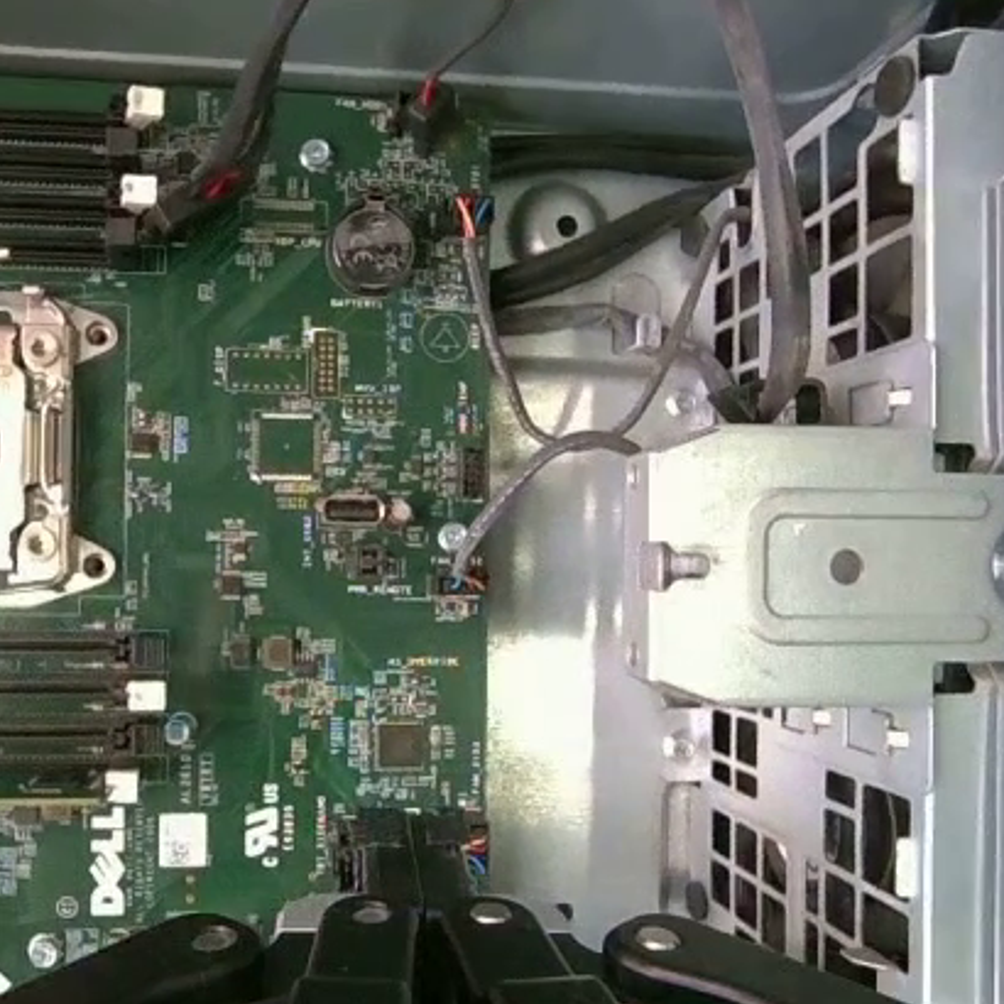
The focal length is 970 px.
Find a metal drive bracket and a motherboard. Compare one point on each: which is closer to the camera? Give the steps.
Metal drive bracket: at (816, 566), depth ≈ 16.8 cm
Motherboard: at (28, 596), depth ≈ 23.0 cm
Compare the depths: 16.8 < 23.0
Closer: metal drive bracket
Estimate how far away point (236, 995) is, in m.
0.097
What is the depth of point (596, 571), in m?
0.263
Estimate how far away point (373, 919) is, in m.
0.108
